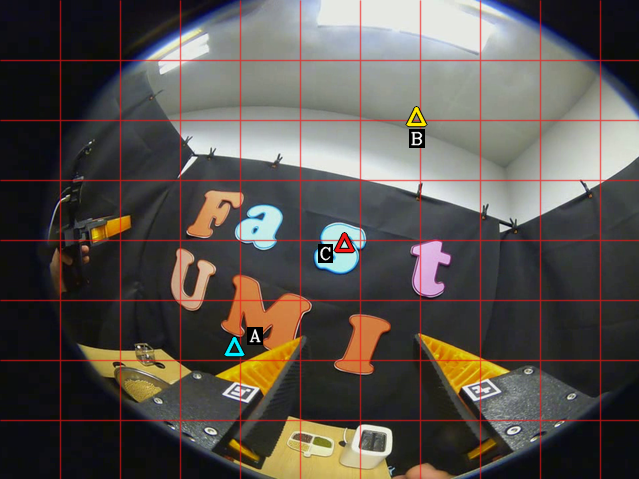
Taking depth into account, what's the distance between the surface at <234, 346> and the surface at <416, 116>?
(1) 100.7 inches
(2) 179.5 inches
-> 1
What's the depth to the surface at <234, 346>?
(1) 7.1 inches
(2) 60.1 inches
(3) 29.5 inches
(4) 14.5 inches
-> 3
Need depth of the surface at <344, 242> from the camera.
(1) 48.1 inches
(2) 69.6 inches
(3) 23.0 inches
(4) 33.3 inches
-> 4
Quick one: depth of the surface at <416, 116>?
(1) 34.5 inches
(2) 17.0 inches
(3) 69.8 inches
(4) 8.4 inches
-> 3
